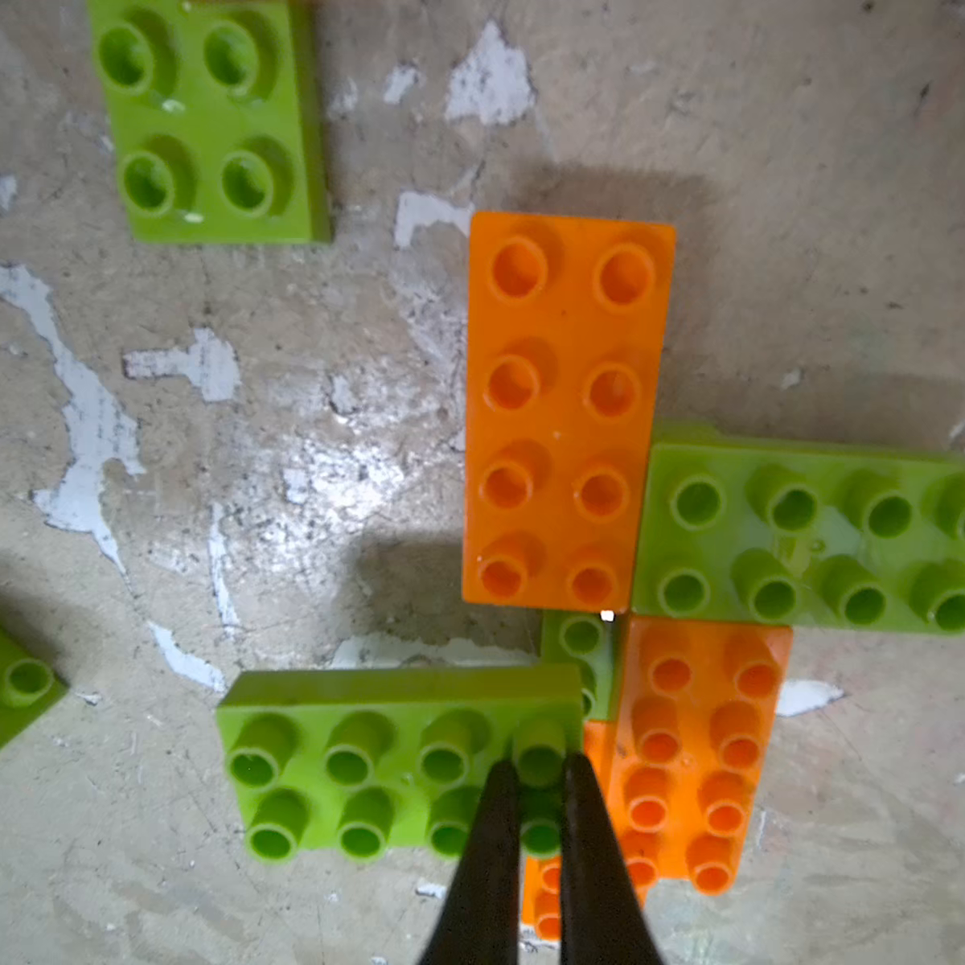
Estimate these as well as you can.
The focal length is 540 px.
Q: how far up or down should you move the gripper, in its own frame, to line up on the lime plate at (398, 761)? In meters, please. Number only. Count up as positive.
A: +0.002
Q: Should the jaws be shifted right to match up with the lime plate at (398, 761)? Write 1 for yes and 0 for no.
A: 0
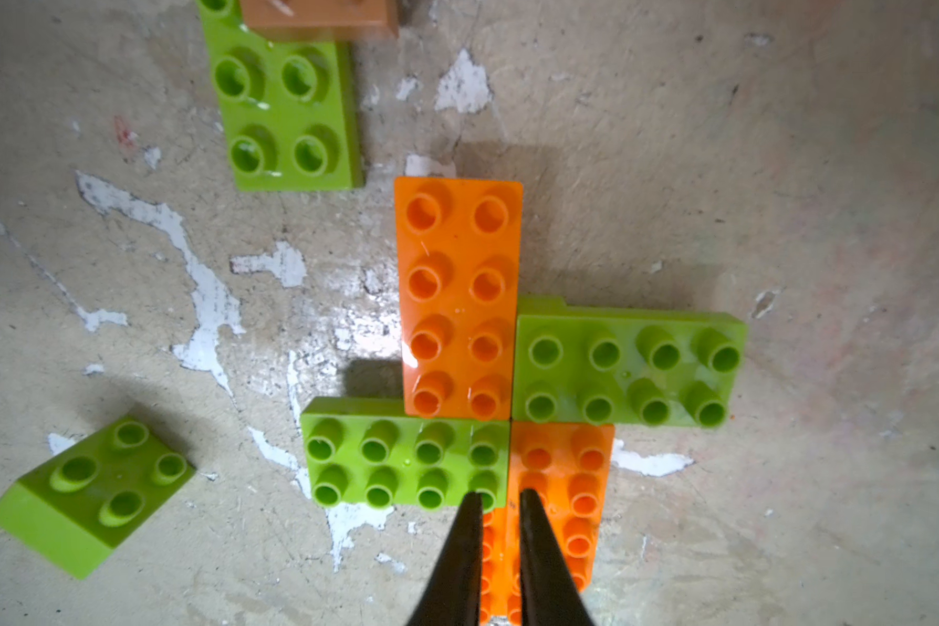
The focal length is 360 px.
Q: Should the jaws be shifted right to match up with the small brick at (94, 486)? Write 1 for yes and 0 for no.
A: 0
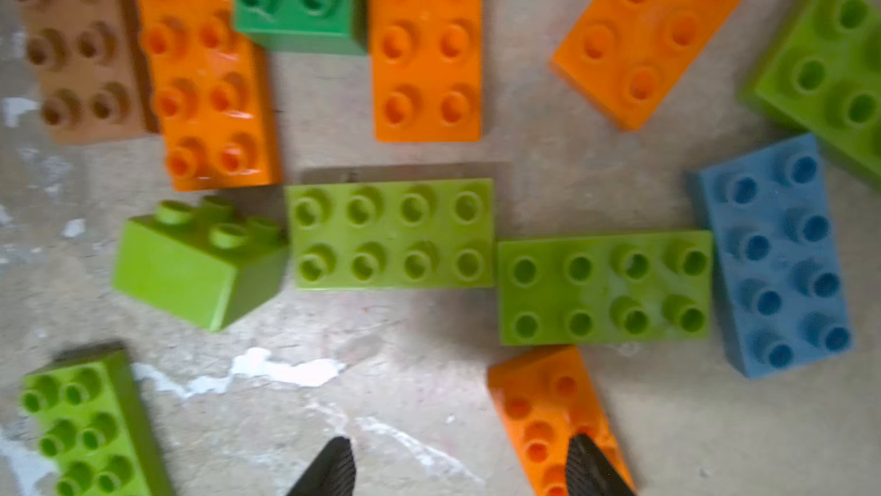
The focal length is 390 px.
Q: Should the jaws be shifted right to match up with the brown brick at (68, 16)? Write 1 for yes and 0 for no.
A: 0
